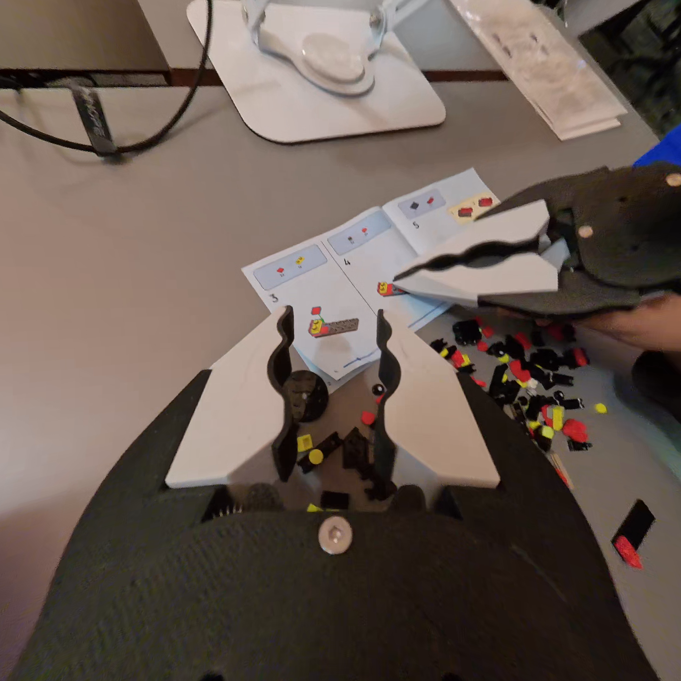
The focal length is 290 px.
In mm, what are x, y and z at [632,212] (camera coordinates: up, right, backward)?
(67, 153, -149)

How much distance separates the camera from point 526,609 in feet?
0.138

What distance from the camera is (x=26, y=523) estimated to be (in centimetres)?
12.6

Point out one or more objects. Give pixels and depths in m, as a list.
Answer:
- round black plate (307, 396): 0.175 m
- instruction booklet (350, 265): 0.217 m

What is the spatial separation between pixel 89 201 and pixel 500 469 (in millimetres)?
250

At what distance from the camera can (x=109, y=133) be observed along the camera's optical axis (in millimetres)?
182

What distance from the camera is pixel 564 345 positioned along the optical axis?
25.8 cm

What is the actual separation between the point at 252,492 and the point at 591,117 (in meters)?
0.634

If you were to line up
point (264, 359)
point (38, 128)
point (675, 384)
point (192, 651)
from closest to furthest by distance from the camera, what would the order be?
point (192, 651) → point (264, 359) → point (38, 128) → point (675, 384)

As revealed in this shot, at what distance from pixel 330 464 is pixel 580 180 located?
0.737ft

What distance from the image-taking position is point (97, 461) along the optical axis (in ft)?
0.458

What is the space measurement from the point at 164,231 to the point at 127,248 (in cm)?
2.4

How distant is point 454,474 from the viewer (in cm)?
6.4

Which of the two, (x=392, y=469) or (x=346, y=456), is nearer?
(x=392, y=469)

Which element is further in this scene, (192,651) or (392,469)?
(392,469)

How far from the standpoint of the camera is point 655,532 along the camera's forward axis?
222 millimetres

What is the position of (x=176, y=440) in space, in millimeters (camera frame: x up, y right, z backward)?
(-25, -41, -71)

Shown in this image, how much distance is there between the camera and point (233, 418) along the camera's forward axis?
77 millimetres
